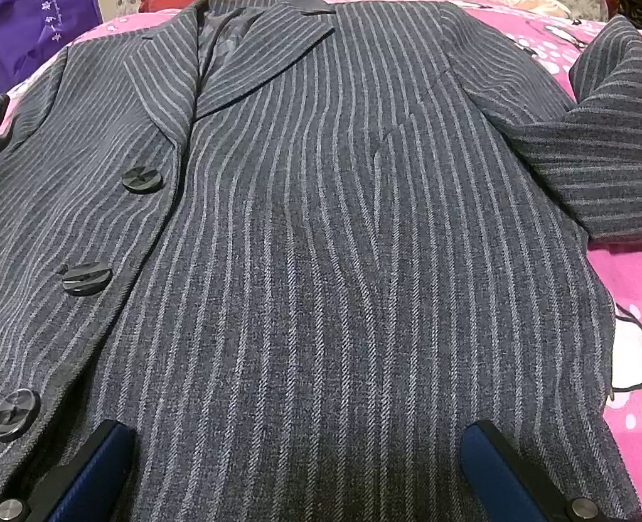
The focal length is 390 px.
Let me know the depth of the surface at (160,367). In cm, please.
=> I'd say 11.5 centimeters.
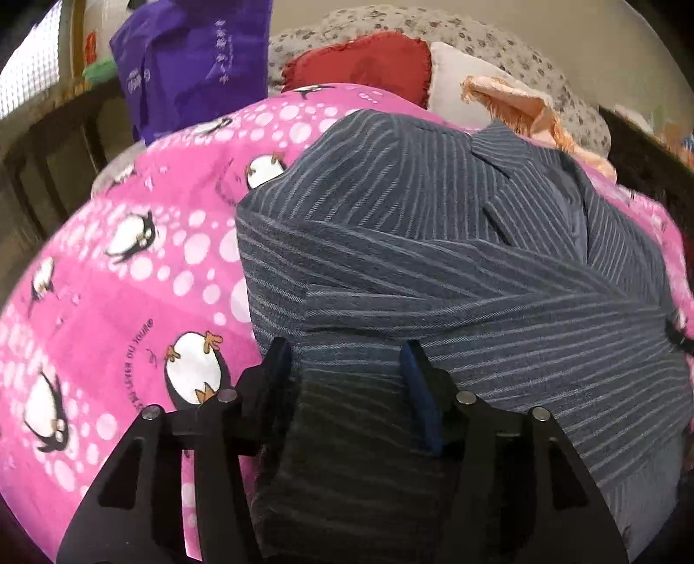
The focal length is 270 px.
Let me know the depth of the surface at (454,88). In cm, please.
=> I'd say 48.9 centimeters.
